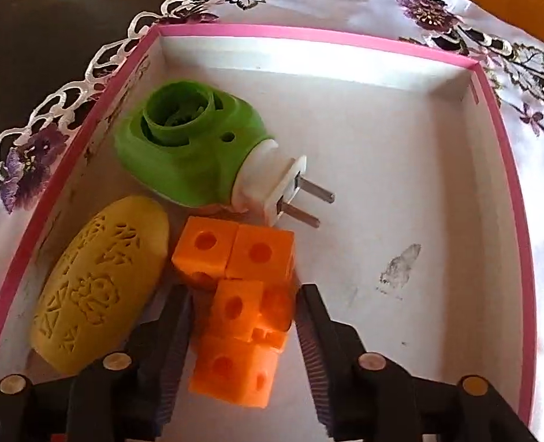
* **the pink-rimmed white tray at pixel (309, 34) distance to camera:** 16.6 cm
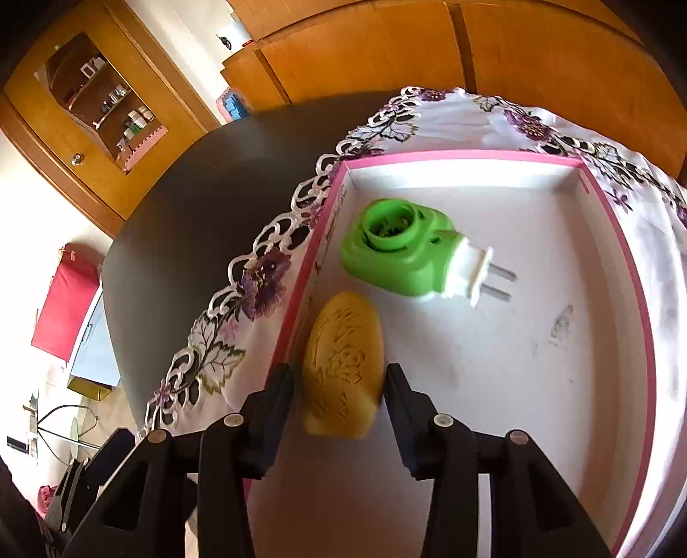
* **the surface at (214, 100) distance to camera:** 114.6 cm
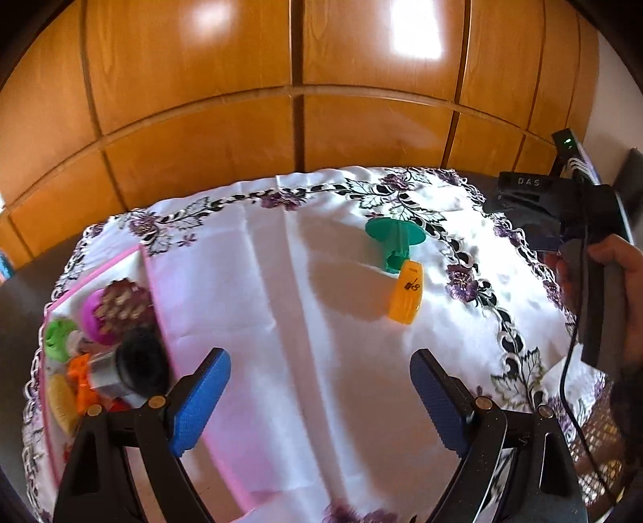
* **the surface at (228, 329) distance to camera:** 20.5 cm
